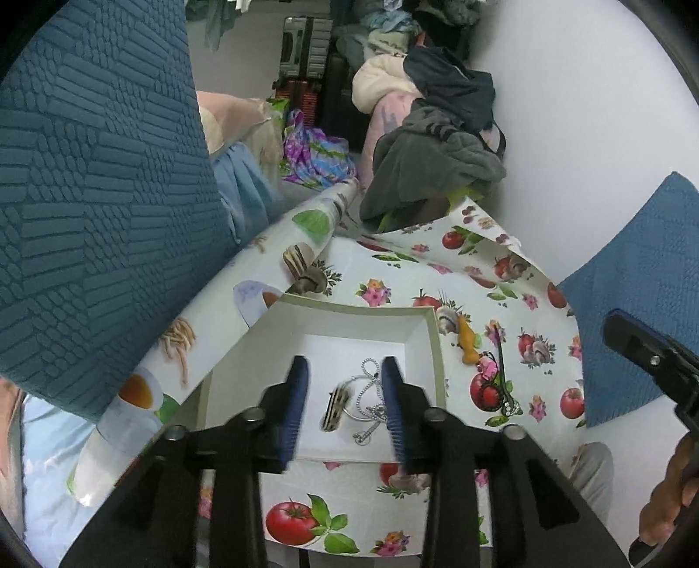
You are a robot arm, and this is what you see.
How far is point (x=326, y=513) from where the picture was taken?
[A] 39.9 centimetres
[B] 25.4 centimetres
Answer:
B
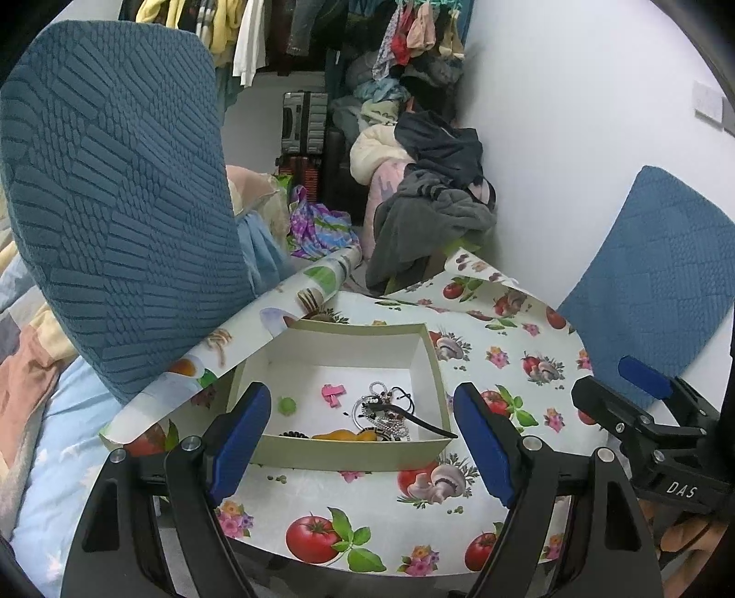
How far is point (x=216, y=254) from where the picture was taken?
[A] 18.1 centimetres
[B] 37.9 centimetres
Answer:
B
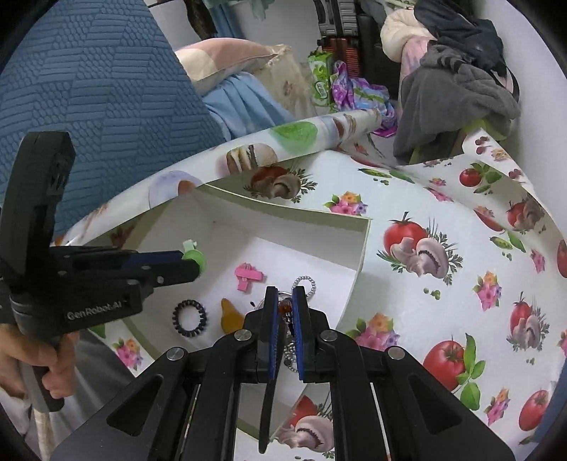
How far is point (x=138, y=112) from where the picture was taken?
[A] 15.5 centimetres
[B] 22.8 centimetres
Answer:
B
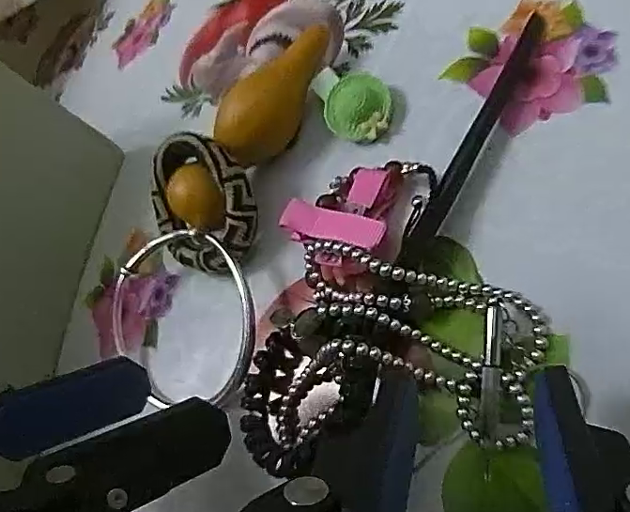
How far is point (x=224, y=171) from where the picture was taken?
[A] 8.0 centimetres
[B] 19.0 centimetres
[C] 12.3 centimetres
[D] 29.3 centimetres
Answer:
B
